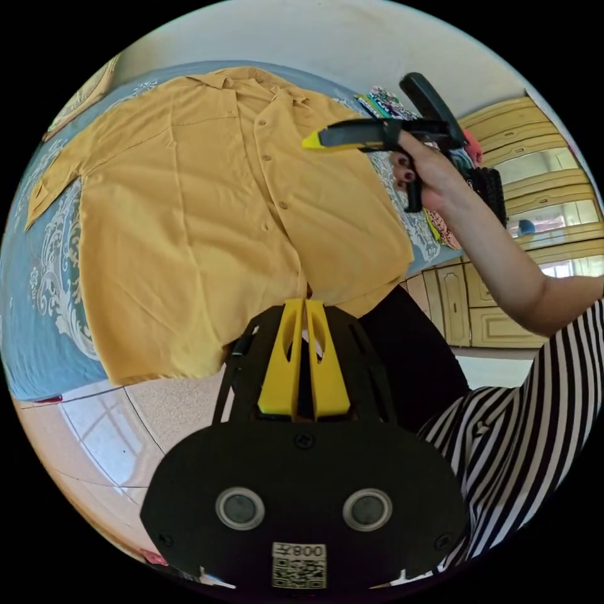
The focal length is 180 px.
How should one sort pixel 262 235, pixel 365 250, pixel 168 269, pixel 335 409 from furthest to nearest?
pixel 365 250
pixel 262 235
pixel 168 269
pixel 335 409

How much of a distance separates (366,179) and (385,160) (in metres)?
0.270

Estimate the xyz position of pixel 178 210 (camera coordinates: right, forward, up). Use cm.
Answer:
(-18.8, 20.4, 14.8)

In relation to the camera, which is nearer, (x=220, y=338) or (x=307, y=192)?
(x=220, y=338)

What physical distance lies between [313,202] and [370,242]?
0.472 feet

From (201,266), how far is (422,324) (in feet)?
1.368

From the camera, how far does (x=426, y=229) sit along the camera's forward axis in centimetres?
53.3

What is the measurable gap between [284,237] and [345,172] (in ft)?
0.860

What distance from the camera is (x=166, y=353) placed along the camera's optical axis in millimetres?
195

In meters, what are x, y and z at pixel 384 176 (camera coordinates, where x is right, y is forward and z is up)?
(0.267, 0.454, 0.435)

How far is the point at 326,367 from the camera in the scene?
0.077m

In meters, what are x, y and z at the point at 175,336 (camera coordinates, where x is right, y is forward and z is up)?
(-0.173, 0.200, -0.038)

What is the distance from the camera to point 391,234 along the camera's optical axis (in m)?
0.378

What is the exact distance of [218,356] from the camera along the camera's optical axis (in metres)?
0.219

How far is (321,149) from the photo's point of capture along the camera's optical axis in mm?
325

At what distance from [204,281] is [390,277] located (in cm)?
36.1

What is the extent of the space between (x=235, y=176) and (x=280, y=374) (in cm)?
32.8

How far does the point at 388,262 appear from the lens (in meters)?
0.364

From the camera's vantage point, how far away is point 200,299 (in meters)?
0.210

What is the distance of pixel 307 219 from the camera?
295mm

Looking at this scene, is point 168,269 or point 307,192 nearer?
point 168,269

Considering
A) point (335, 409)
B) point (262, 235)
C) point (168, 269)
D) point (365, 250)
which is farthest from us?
point (365, 250)
